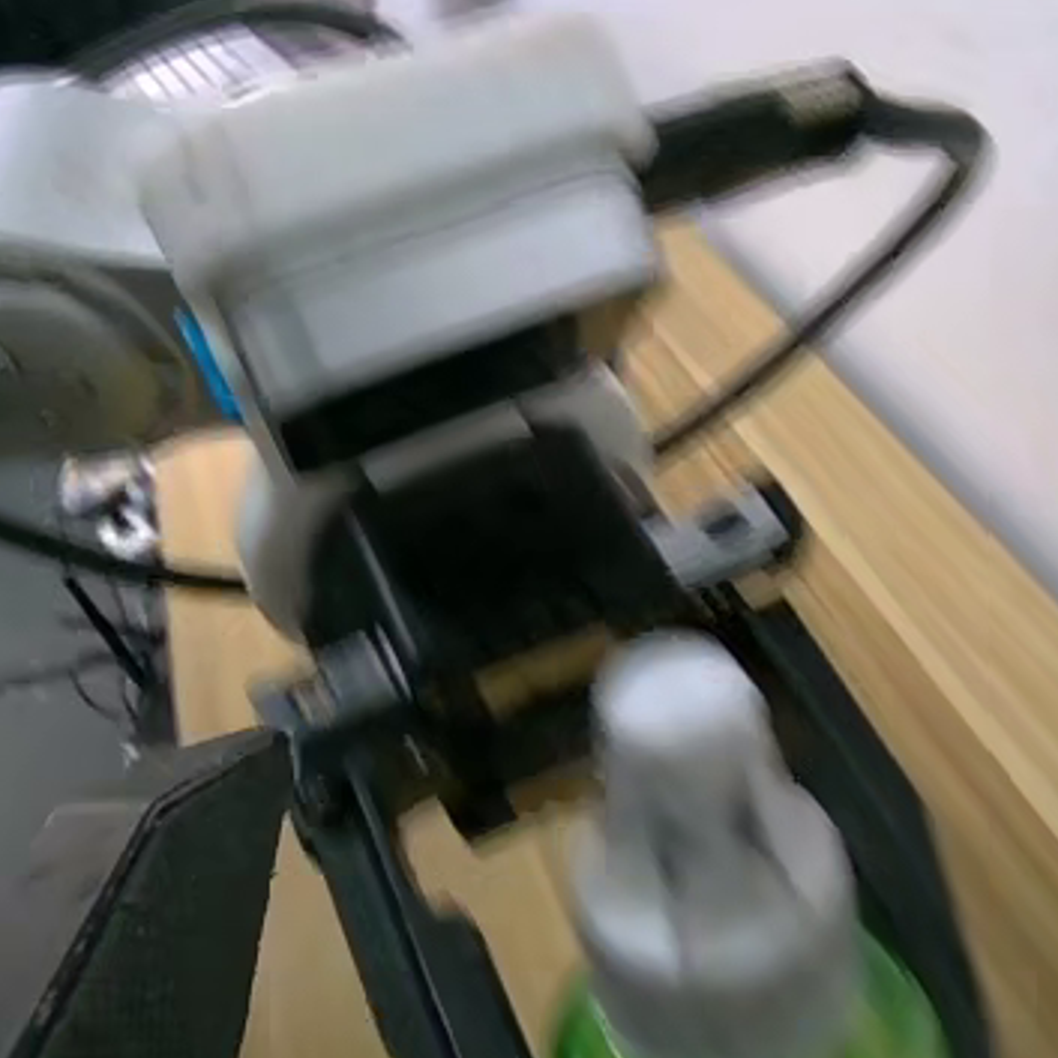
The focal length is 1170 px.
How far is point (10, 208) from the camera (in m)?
0.197
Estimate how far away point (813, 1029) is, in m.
0.112
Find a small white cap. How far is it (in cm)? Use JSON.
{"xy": [714, 918], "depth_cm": 10.2}
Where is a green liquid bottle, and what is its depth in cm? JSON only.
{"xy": [747, 1056], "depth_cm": 10.9}
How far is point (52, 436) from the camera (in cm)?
22.6
